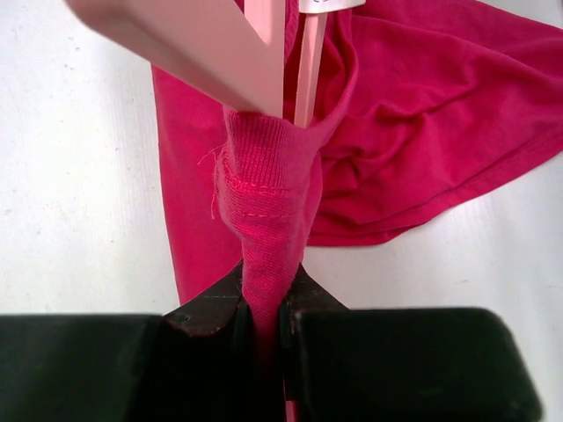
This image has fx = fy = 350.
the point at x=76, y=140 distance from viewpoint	307 mm
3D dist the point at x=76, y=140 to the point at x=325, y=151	225 mm
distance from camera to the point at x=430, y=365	31 mm
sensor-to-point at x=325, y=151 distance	244 mm
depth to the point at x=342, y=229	261 mm
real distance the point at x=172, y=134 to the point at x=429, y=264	220 mm
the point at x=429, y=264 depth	258 mm
